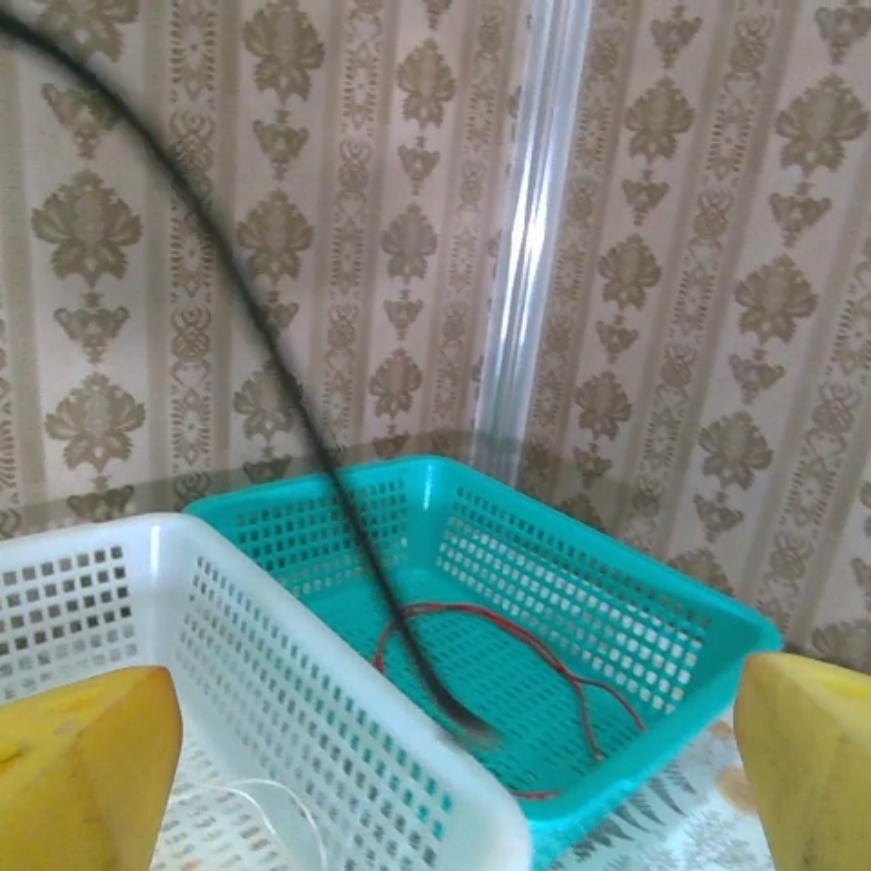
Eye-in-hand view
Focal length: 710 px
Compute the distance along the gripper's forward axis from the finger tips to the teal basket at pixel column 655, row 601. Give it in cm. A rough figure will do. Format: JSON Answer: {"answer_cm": 33}
